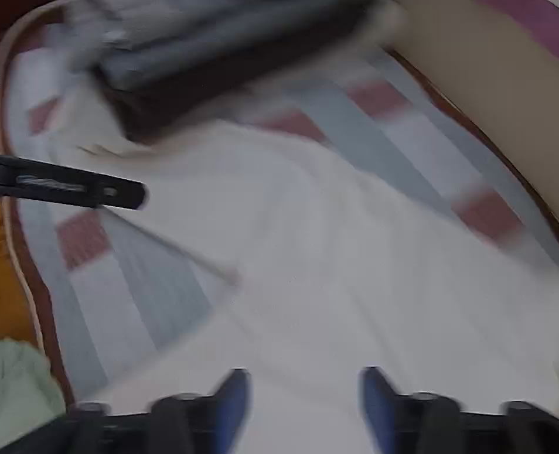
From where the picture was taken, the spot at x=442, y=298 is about 14.4 inches away.
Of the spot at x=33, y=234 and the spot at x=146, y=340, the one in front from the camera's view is the spot at x=146, y=340.
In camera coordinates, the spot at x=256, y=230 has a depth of 16.4 inches.
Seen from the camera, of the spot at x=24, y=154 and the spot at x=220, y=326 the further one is the spot at x=24, y=154.
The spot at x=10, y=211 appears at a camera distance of 18.5 inches.
